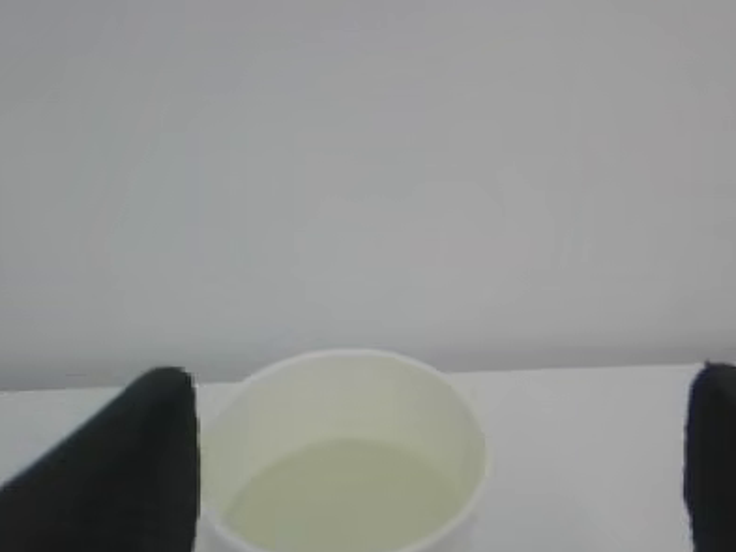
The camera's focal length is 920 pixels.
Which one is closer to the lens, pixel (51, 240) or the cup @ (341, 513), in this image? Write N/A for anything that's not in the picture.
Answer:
the cup @ (341, 513)
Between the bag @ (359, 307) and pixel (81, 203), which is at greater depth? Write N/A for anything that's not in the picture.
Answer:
N/A
